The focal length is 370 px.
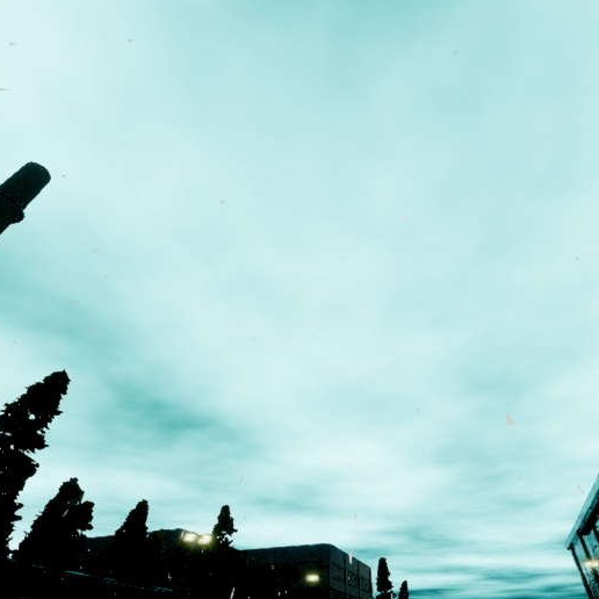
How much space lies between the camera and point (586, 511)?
41485 millimetres

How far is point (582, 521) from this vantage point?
4484 cm

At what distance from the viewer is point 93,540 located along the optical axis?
5672 centimetres

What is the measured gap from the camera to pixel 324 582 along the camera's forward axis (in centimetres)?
5406

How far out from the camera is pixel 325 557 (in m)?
56.1

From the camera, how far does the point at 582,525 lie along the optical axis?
42.5 metres

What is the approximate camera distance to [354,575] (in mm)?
64476

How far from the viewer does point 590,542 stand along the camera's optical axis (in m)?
46.7

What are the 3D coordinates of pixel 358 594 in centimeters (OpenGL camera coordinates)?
(1072, -5174, -6363)

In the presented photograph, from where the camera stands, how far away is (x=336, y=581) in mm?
56526
